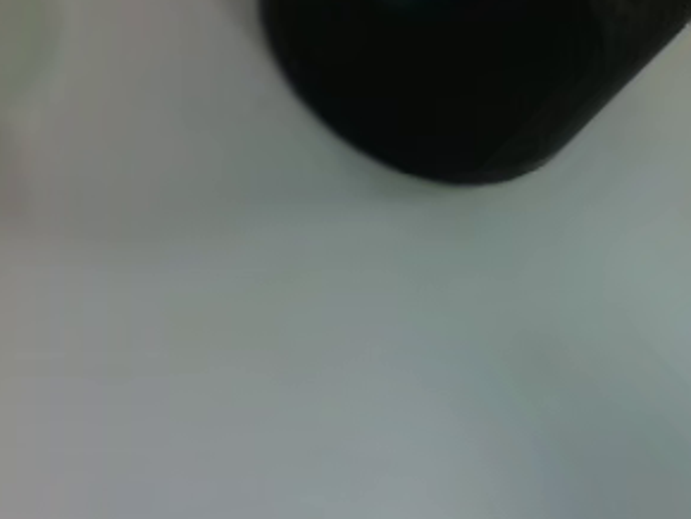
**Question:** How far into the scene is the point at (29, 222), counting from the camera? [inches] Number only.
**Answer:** 10.8

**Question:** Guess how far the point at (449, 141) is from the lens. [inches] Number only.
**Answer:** 11.7

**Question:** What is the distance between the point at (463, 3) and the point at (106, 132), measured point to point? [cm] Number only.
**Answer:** 7.5

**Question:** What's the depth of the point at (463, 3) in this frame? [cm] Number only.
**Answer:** 26.6

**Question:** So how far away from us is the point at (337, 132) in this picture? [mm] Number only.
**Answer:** 304

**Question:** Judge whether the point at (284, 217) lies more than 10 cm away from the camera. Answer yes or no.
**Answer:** yes

